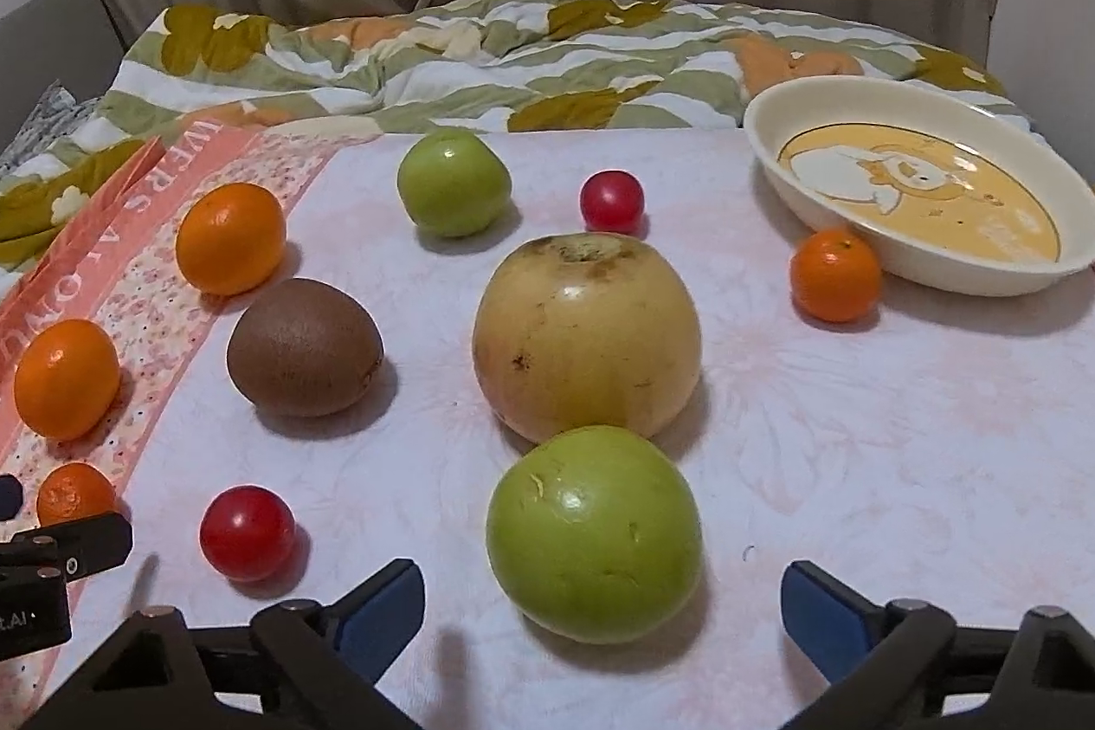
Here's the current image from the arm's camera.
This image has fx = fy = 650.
Any idea how wide the large green apple near x=591, y=538 is? [mm] Number only. 51
Estimate how far from the lens the mandarin near x=231, y=241 is. [mm] Number only. 259
Depth to the bowl, please. [mm] Number only. 326
